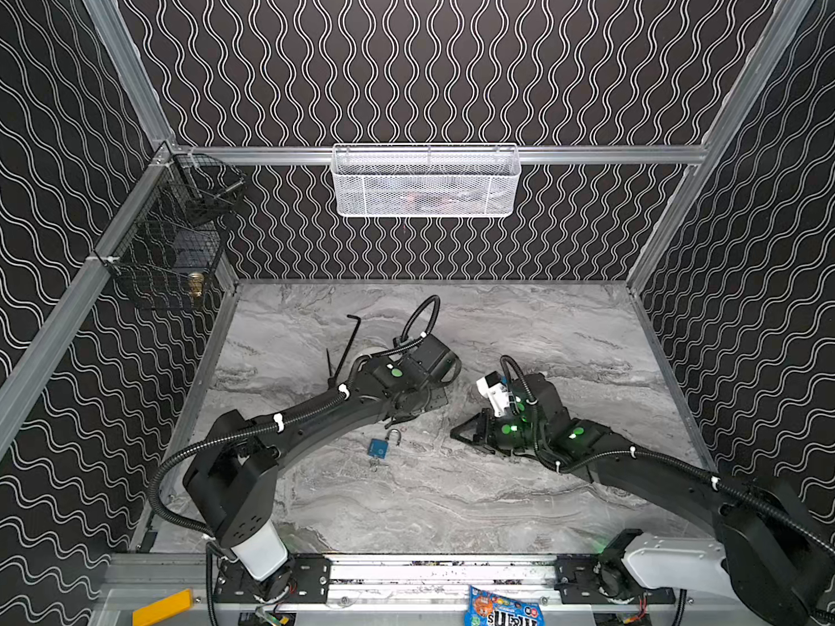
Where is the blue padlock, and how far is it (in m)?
(377, 447), 0.912 m
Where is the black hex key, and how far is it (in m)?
(352, 337), 1.095 m
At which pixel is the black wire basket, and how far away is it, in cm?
(174, 246), 92.4 cm
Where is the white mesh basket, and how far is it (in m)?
(374, 186), 1.046 m
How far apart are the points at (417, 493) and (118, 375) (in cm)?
61.7
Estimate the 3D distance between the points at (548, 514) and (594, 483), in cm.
27.5
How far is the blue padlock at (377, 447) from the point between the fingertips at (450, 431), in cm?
18.9
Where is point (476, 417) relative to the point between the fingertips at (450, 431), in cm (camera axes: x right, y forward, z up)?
4.3, -4.6, 3.6
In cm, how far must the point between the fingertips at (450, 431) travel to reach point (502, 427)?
12.2
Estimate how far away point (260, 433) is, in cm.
46.6
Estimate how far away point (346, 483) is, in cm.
86.9
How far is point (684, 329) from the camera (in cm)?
102.8
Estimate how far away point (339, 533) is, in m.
0.811
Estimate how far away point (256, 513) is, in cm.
46.0
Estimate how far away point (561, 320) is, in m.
1.146
